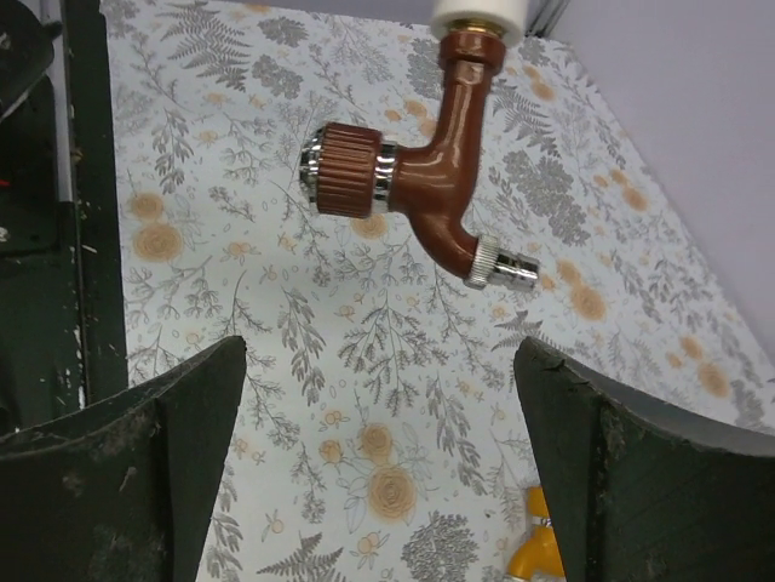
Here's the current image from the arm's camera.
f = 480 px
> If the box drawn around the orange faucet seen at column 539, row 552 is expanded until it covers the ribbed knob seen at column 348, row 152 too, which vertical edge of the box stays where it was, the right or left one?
Right
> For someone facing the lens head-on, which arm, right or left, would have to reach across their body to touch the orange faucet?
Right
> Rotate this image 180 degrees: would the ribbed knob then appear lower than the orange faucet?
Yes
